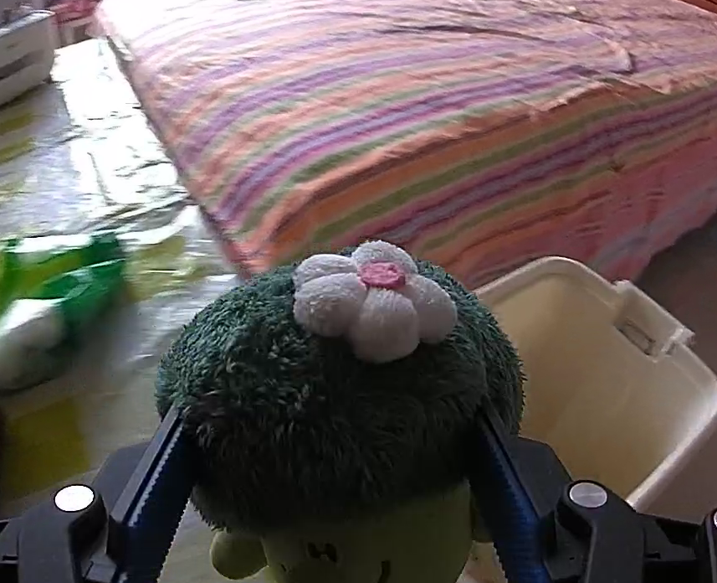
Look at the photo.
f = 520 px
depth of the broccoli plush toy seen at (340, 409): 9.7 centimetres
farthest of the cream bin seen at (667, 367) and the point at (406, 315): The cream bin seen at (667, 367)
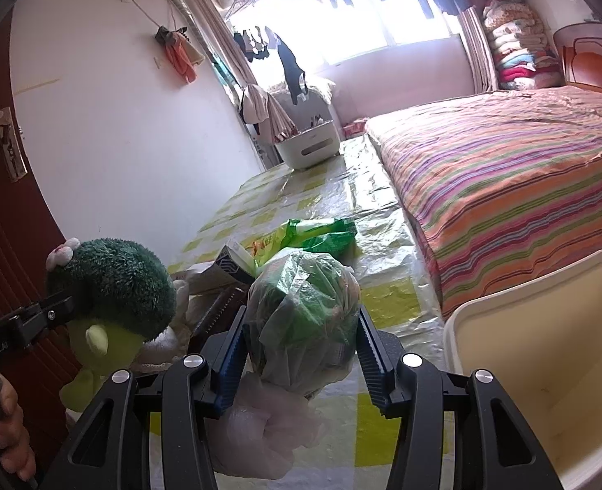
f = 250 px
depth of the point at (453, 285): 28.8 centimetres
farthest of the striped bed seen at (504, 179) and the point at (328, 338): The striped bed seen at (504, 179)
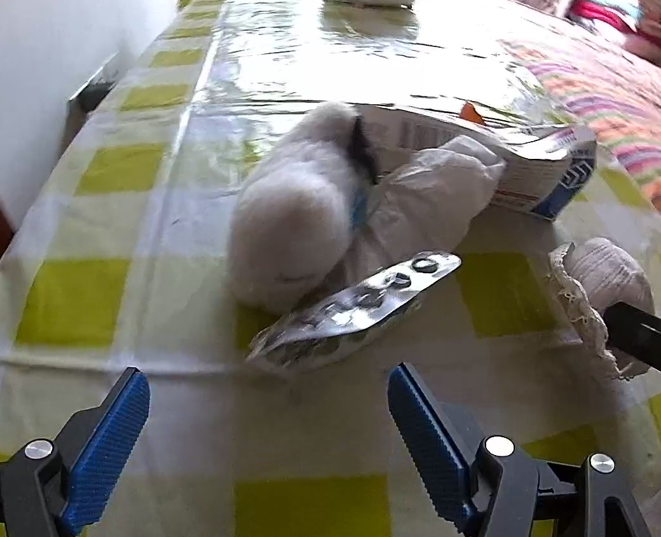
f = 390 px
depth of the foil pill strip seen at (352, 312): 13.7 centimetres
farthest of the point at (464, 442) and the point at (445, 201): The point at (445, 201)
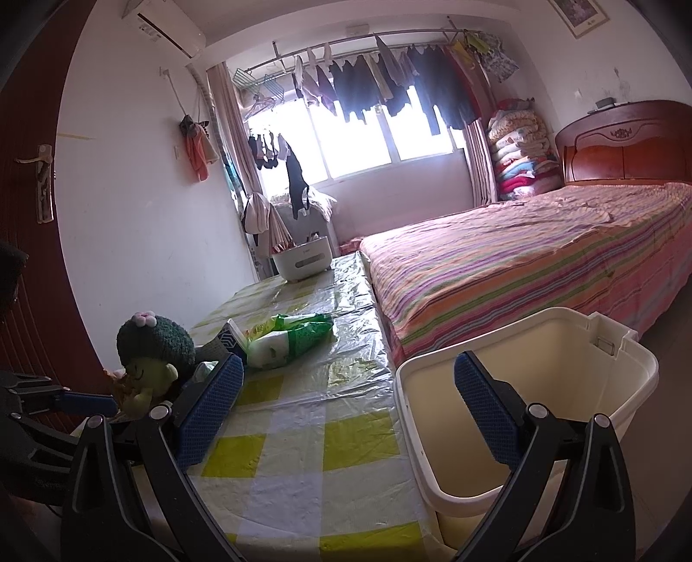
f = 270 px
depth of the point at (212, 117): 151.6 centimetres
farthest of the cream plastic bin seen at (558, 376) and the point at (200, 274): The point at (200, 274)
